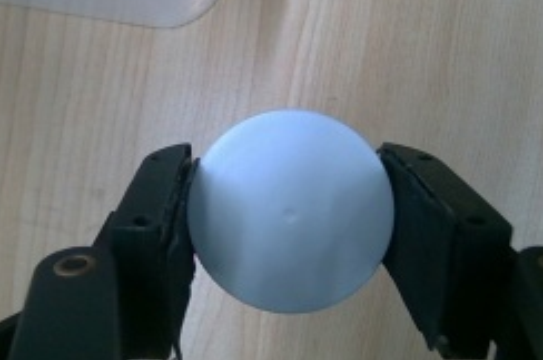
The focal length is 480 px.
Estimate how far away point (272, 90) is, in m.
0.22
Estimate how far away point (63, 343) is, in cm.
5.3
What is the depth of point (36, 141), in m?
0.23
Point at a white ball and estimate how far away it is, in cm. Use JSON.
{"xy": [290, 210], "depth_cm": 7.9}
